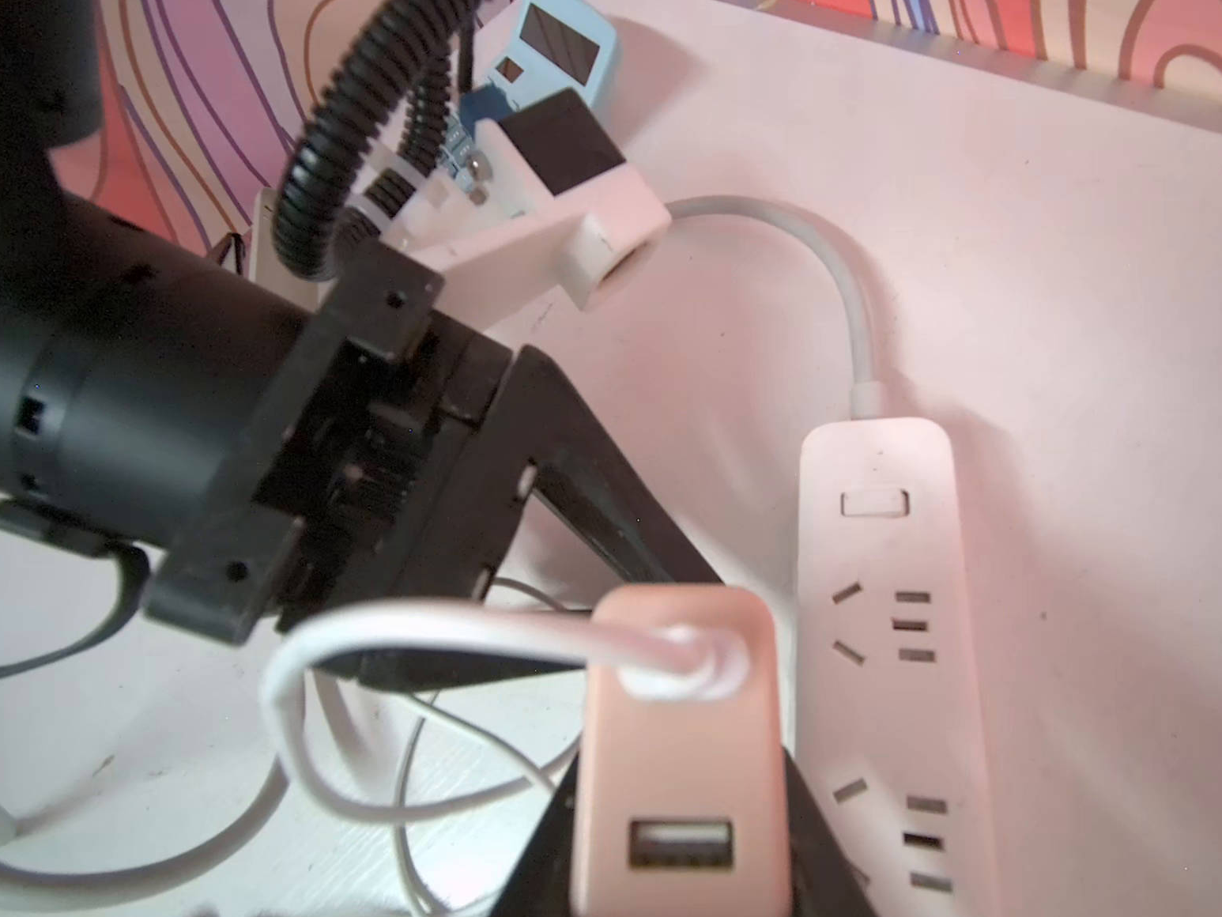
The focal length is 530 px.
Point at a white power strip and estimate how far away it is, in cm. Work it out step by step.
Location: (888, 695)
Endpoints: (796, 696), (976, 678)
Span in pixels = √((976 − 796)² + (696 − 678)²) = 181 px
Real span ≈ 4.1 cm
Distance = focal length × real span ÷ span in pixels = 530 × 4.1 ÷ 181 = 12.0 cm
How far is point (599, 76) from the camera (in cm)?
26.9
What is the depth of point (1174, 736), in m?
0.122
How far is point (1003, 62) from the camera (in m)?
0.250
